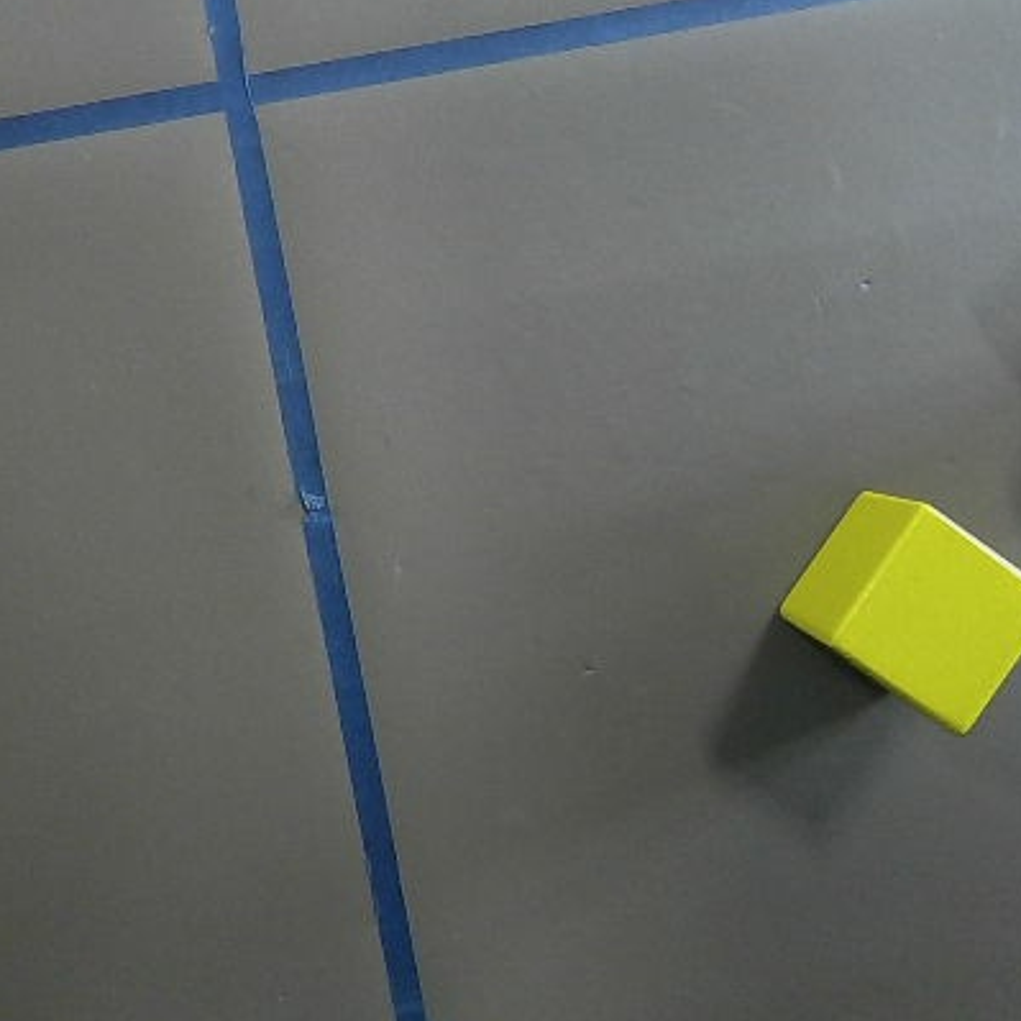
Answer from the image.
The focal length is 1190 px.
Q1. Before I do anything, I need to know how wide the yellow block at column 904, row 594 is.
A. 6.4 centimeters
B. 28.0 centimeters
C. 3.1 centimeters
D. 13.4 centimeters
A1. A. 6.4 centimeters

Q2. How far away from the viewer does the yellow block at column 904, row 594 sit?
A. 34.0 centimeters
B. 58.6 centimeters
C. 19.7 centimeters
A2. A. 34.0 centimeters

